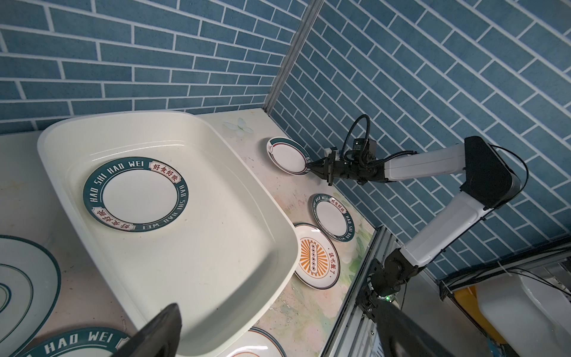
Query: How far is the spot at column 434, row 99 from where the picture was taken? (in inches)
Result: It's about 24.7 inches away.
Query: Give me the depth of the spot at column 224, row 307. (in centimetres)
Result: Somewhere near 38.1 centimetres.
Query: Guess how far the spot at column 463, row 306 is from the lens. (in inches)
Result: The camera is 29.5 inches from the spot at column 463, row 306.
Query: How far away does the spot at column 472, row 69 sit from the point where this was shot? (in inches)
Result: Close to 22.1 inches.
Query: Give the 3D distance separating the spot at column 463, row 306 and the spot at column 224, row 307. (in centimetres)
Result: Somewhere around 90.0 centimetres.
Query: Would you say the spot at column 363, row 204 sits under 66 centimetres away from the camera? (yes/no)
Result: no
